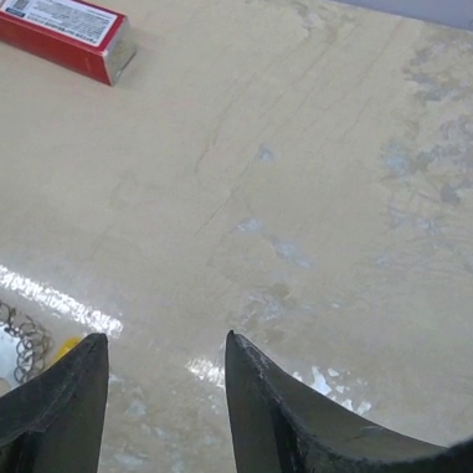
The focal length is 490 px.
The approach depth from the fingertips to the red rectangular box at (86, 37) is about 38.0cm.
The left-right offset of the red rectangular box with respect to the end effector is 7.6cm left.
